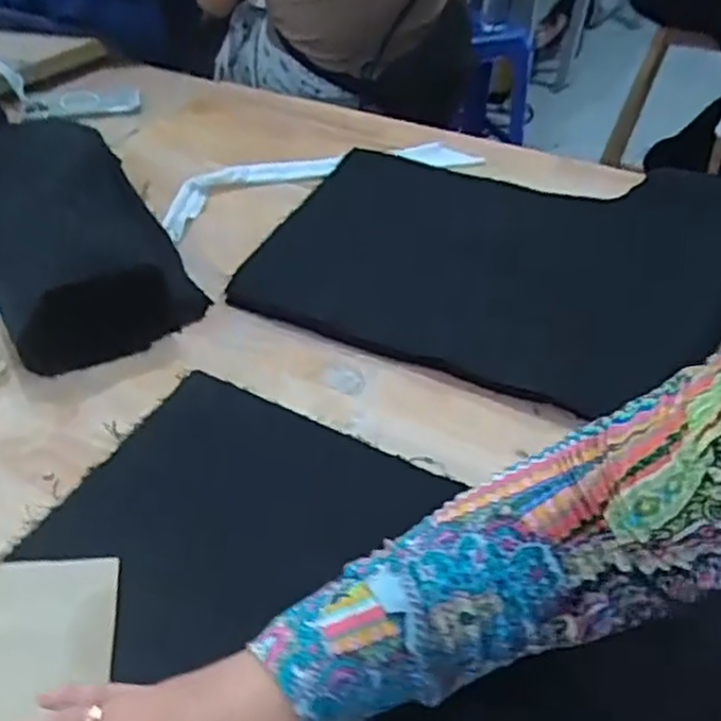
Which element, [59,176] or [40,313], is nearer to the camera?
[40,313]

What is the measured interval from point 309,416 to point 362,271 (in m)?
0.32

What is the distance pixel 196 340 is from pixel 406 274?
0.34m

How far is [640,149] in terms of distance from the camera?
2295mm

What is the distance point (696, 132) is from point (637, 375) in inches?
39.48

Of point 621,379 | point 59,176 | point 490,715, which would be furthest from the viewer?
point 621,379

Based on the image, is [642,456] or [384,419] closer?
[642,456]

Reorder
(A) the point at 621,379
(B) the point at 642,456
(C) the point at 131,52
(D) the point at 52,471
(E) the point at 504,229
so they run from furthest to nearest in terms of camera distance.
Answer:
(C) the point at 131,52
(A) the point at 621,379
(E) the point at 504,229
(D) the point at 52,471
(B) the point at 642,456

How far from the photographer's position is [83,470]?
0.54 m

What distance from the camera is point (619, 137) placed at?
6.136ft

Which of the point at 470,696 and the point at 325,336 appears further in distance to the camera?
the point at 325,336

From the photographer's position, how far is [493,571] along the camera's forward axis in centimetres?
36.8

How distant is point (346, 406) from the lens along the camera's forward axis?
60.2 centimetres

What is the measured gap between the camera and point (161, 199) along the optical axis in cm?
94.7

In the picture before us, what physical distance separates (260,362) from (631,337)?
560mm

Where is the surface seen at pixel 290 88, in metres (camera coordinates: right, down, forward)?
(-0.113, -0.427, 1.222)

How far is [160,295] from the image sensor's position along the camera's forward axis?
647 millimetres

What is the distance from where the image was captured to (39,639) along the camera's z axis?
1.406ft

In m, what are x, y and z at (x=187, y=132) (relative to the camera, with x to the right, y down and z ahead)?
(-0.243, -0.318, 1.065)

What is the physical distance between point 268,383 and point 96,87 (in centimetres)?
67.8

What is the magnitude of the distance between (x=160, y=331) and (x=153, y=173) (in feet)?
1.09

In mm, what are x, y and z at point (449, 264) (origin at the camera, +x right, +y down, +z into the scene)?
(100, -107, 880)

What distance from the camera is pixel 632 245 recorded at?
0.90 meters
